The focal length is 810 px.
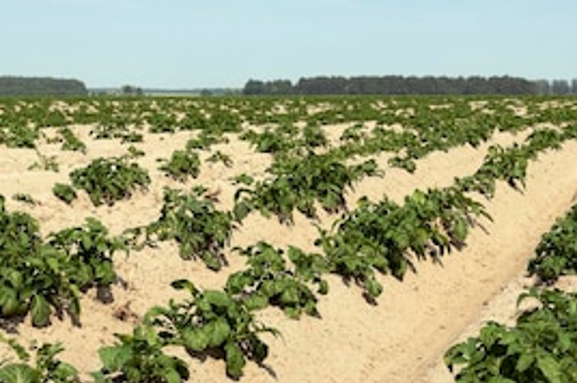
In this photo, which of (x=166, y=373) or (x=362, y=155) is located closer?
(x=166, y=373)

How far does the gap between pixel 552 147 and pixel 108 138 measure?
53.3 ft

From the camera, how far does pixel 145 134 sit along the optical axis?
32.4 metres

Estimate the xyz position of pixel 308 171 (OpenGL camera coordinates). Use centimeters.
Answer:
(40, 42, -1604)

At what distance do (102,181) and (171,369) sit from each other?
8.44 metres

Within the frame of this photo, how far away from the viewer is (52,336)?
8.79 m

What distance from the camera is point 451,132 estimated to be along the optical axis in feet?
98.2

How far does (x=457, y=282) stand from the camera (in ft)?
46.1

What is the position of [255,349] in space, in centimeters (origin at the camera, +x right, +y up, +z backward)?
(-37, -172, -900)

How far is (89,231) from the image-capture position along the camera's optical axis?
31.6 feet

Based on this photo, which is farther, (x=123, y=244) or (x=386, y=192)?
(x=386, y=192)

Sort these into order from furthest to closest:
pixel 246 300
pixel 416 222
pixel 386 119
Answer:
1. pixel 386 119
2. pixel 416 222
3. pixel 246 300

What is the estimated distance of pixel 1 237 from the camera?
9625 millimetres

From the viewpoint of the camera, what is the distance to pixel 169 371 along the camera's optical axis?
7667 mm

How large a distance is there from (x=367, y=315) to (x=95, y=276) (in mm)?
3888

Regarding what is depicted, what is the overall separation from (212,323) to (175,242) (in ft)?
11.3

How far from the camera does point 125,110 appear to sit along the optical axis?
5341 centimetres

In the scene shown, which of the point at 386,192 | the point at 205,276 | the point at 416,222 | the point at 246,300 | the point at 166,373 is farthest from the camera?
the point at 386,192

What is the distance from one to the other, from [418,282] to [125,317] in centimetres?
533

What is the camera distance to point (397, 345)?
11.0 m

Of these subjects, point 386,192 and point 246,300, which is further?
point 386,192

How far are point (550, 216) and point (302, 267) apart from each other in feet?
37.1

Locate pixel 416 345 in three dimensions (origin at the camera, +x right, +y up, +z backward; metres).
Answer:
(1.71, -2.04, -11.04)
